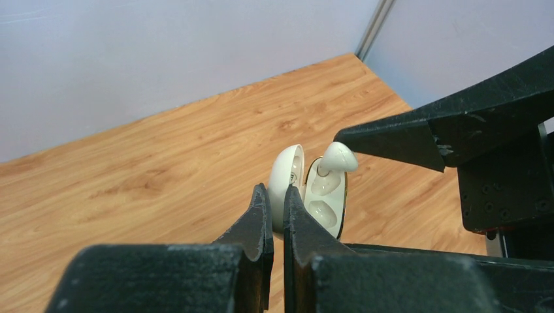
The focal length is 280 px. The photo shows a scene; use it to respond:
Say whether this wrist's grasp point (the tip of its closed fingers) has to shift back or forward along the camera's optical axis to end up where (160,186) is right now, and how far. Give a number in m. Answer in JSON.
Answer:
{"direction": "forward", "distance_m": 0.364}

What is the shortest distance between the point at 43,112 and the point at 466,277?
0.595 meters

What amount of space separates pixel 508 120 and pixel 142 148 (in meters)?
0.567

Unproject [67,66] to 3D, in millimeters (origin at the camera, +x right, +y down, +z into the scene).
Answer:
(-325, -141, 423)

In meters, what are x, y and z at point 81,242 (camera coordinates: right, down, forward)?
(-0.315, 0.132, 0.438)

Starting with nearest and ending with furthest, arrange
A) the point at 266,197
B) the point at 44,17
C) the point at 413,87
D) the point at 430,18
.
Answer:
the point at 266,197, the point at 44,17, the point at 430,18, the point at 413,87

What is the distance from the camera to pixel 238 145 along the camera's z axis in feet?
1.961

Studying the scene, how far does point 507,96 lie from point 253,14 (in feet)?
1.748

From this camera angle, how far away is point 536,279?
0.087 m

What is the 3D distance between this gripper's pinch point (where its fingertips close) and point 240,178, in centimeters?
41.4

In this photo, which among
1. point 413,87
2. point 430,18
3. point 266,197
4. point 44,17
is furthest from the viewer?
point 413,87

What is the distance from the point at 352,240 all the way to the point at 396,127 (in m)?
0.436

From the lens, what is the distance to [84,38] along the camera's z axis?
409 mm

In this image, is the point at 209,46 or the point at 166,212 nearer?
the point at 166,212

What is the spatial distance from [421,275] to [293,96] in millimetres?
700

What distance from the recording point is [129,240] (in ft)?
1.489

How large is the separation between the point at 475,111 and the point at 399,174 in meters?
0.556

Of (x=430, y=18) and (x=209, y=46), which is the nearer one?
(x=209, y=46)

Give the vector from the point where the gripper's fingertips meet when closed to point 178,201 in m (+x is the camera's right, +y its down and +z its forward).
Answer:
(-0.184, 0.059, 0.355)

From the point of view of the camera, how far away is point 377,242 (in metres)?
0.536

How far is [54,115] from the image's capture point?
0.469 m

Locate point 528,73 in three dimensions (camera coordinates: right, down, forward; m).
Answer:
(0.097, -0.034, 0.110)

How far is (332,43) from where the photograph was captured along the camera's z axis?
77.7 centimetres

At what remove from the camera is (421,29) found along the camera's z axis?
0.722 metres

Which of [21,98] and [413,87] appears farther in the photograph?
[413,87]

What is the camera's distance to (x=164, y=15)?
45.2cm

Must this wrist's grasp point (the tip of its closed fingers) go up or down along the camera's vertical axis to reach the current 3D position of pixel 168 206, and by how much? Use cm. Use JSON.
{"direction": "down", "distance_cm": 6.6}
